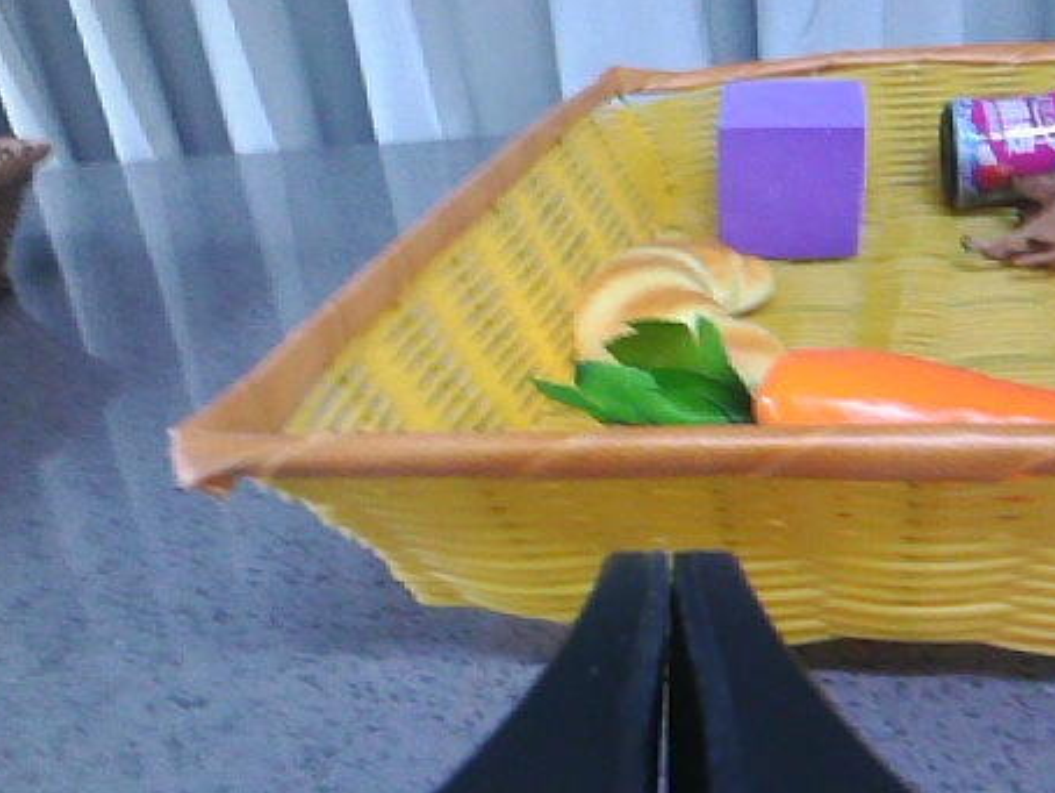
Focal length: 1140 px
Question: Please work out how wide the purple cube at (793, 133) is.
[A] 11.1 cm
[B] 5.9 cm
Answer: [B]

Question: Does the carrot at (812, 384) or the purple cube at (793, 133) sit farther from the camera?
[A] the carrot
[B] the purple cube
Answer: [B]

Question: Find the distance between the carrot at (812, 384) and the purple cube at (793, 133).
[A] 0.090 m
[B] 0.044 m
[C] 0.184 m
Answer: [C]

